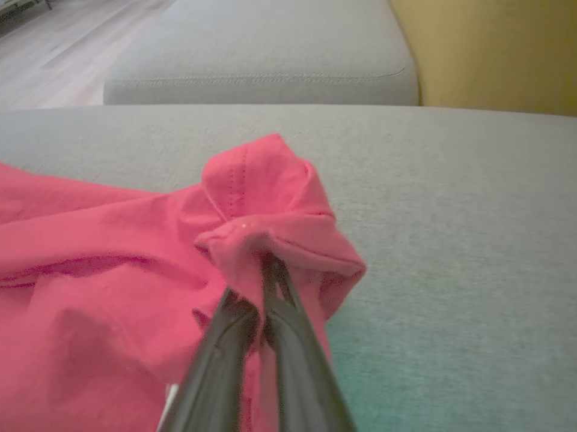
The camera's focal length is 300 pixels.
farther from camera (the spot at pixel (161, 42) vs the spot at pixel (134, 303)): The spot at pixel (161, 42).
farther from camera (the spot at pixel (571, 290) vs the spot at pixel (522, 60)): The spot at pixel (522, 60).
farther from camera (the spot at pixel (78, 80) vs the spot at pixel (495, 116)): The spot at pixel (78, 80).
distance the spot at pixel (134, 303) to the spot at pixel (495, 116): 36.9 cm.
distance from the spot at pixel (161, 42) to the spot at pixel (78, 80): 110.5 cm.
